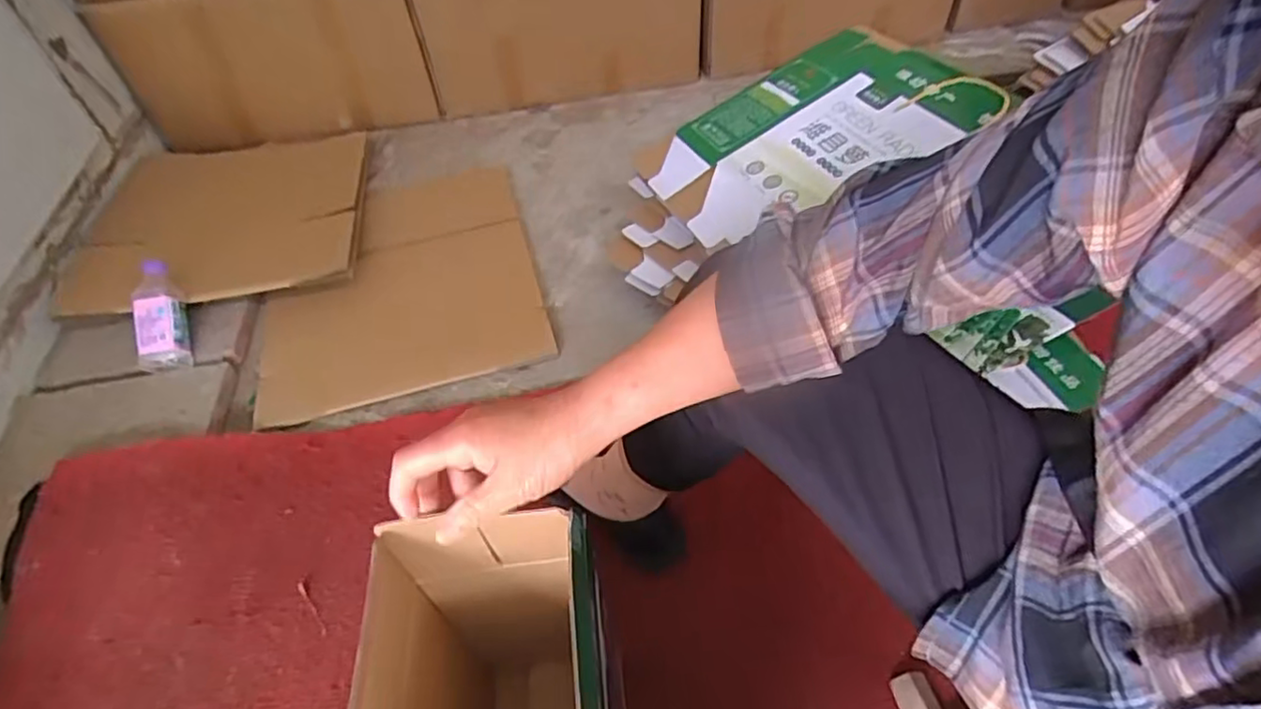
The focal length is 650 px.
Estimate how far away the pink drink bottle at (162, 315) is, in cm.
95.8
